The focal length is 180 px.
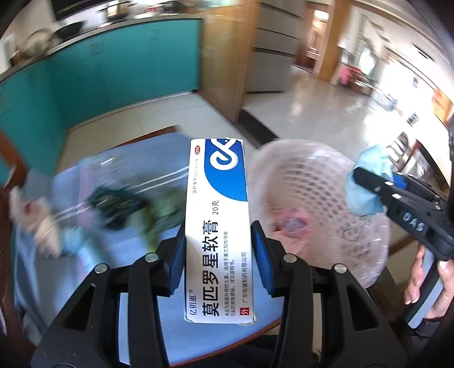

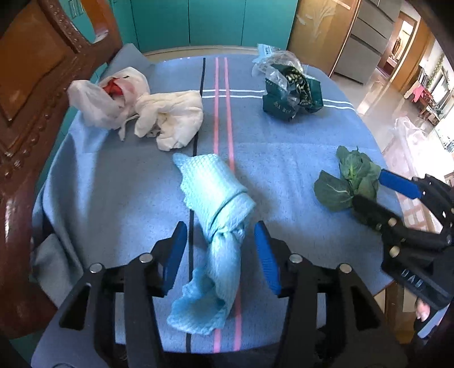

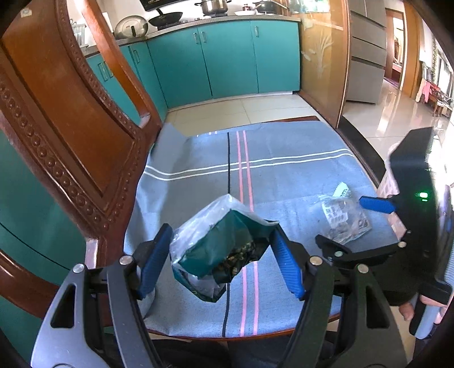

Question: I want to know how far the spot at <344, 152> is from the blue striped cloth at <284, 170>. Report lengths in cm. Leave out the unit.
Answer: 14.3

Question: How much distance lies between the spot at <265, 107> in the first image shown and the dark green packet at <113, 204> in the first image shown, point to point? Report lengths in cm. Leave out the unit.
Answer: 153.7

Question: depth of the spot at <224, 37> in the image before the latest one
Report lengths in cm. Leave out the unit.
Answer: 105.6

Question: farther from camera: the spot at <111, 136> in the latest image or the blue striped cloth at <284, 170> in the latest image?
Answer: blue striped cloth at <284, 170> in the latest image

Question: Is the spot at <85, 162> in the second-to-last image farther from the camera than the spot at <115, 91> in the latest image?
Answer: No

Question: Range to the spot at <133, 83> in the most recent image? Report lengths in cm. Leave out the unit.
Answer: 28.0

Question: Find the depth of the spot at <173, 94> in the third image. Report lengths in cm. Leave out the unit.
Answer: 138.7

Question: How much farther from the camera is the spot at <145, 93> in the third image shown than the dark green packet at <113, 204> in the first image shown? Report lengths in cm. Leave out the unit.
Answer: 11.6

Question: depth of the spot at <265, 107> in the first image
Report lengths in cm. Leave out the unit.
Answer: 145.0

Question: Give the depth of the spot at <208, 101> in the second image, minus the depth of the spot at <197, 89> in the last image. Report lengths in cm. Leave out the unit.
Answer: -117.8

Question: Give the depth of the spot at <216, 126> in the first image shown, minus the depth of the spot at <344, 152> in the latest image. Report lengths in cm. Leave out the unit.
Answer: 90.2

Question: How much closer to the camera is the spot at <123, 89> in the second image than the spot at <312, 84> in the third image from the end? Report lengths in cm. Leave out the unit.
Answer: 225.5

